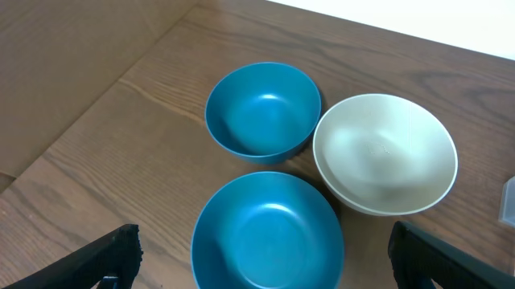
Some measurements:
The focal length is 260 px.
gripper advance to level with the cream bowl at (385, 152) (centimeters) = 27
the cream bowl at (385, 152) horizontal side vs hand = right
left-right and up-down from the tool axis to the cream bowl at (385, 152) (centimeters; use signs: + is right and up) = (19, -11)
